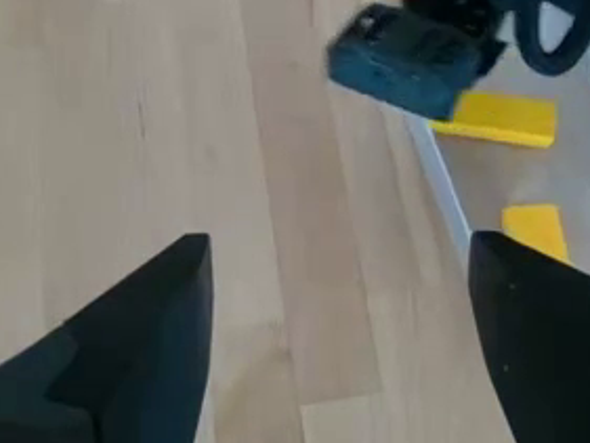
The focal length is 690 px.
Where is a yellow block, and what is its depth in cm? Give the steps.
Pixel: (530, 223)
Endpoints: (505, 208), (563, 237)
Size in pixels = √((563 − 505)² + (237 − 208)²) = 65 px
Actual size ≈ 3.5 cm
Distance = focal length × actual size ÷ size in pixels = 690 × 3.5 ÷ 65 = 37.2 cm
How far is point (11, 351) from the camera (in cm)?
39.3
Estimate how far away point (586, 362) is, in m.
0.07
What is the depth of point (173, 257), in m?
0.09
